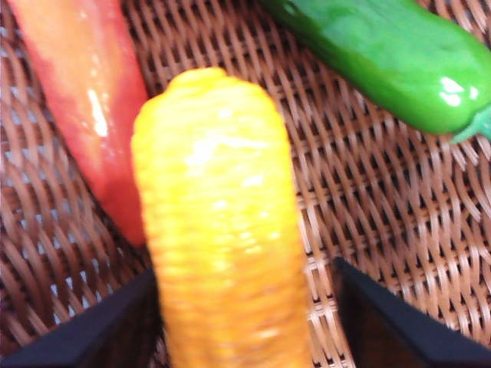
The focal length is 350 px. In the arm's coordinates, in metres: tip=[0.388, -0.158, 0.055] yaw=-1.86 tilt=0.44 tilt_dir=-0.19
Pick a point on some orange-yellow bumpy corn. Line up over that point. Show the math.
Orange-yellow bumpy corn: pixel (222, 230)
Where the gripper would land: (254, 268)
Gap right in the picture ≈ -0.007 m
Gap up in the picture ≈ 0.014 m
Picture right, in the arm's axes = (cos(yaw), sin(yaw)) = (cos(-1.86), sin(-1.86)) = (-0.285, -0.958)
Picture up, in the arm's axes = (-sin(yaw), cos(yaw)) = (0.958, -0.285)
Move = gap right × picture right + gap up × picture up = -0.007 × (-0.285, -0.958) + 0.014 × (0.958, -0.285) = (0.015, 0.003) m
Goal = tip + move = (0.388, -0.158) + (0.015, 0.003) = (0.403, -0.155) m
Length of the move = √(0.015² + 0.003²) = 0.015 m
Already lined up (within 0.02 m)? 0.015 < 0.02, so yes
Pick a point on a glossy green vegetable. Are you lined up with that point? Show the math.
Glossy green vegetable: pixel (391, 61)
Where the gripper would land: (254, 268)
Gap right in the picture ≈ 0.044 m
Gap up in the picture ≈ 0.067 m
Picture right, in the arm's axes = (cos(yaw), sin(yaw)) = (cos(-1.86), sin(-1.86)) = (-0.285, -0.958)
Picture up, in the arm's axes = (-sin(yaw), cos(yaw)) = (0.958, -0.285)
Move = gap right × picture right + gap up × picture up = 0.044 × (-0.285, -0.958) + 0.067 × (0.958, -0.285) = (0.052, -0.061) m
Goal = tip + move = (0.388, -0.158) + (0.052, -0.061) = (0.440, -0.219) m
Length of the move = √(0.052² + (-0.061)²) = 0.080 m
Lined up (within 0.02 m)? 0.080 ≥ 0.02, so no
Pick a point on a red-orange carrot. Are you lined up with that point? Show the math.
Red-orange carrot: pixel (84, 100)
Where the gripper would land: (254, 268)
Gap right in the picture ≈ -0.053 m
Gap up in the picture ≈ 0.055 m
Picture right, in the arm's axes = (cos(yaw), sin(yaw)) = (cos(-1.86), sin(-1.86)) = (-0.285, -0.958)
Picture up, in the arm's axes = (-sin(yaw), cos(yaw)) = (0.958, -0.285)
Move = gap right × picture right + gap up × picture up = -0.053 × (-0.285, -0.958) + 0.055 × (0.958, -0.285) = (0.068, 0.035) m
Goal = tip + move = (0.388, -0.158) + (0.068, 0.035) = (0.456, -0.123) m
Length of the move = √(0.068² + 0.035²) = 0.076 m
Lined up (within 0.02 m)? 0.076 ≥ 0.02, so no
